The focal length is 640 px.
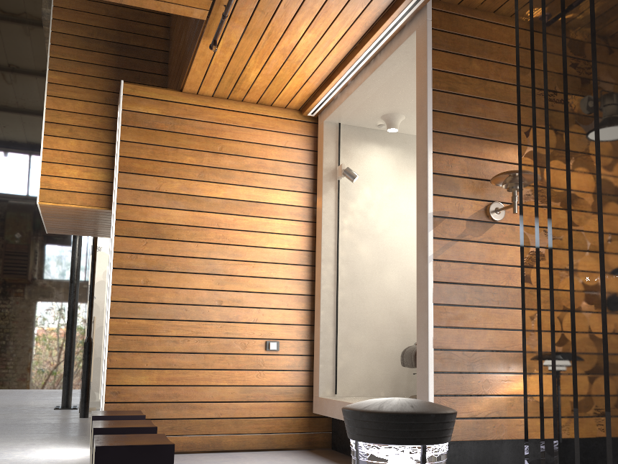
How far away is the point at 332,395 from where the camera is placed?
17.7ft

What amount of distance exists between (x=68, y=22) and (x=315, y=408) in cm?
455

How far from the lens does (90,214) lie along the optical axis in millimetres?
6591

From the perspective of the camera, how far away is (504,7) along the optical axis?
13.9 feet

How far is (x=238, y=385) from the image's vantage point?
5324 mm

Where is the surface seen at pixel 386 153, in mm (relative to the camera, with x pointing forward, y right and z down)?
(5991, 720, -726)

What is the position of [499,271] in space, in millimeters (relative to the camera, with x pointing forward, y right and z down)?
(3955, 1188, 247)

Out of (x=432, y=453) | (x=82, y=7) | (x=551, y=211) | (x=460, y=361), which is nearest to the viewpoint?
(x=551, y=211)

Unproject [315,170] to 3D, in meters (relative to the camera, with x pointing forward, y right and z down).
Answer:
(5.92, 0.06, -0.56)

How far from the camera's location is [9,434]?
615 centimetres

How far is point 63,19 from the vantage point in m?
6.61

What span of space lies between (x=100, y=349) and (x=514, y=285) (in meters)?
6.60

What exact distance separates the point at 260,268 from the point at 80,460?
210cm

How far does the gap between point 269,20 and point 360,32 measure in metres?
0.64

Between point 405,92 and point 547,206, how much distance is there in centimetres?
405

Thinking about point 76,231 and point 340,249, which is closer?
point 340,249

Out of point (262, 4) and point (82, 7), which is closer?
point (262, 4)

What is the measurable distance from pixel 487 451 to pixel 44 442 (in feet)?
12.9

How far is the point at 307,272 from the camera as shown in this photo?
5715mm

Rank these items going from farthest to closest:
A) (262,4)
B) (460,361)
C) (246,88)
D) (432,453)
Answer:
(246,88), (262,4), (460,361), (432,453)

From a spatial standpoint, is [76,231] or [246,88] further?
[76,231]

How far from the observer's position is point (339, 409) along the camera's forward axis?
490 cm

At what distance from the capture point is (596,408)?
1.16 m
